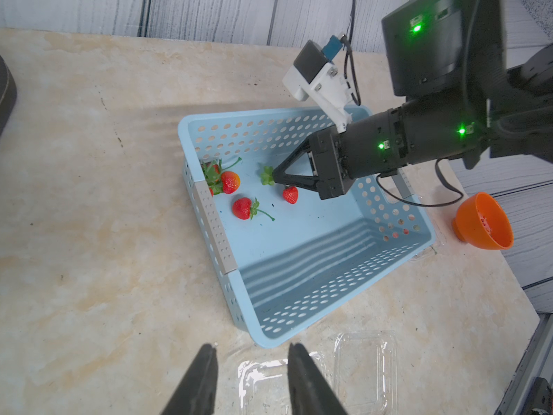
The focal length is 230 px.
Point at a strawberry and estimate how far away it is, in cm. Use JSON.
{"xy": [290, 193], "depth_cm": 31.8}
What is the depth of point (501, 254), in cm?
55.9
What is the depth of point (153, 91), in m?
0.306
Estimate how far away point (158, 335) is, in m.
0.223
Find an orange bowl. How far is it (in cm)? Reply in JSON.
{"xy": [481, 225], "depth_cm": 41.7}
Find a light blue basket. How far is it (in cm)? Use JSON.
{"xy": [292, 265], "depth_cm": 30.0}
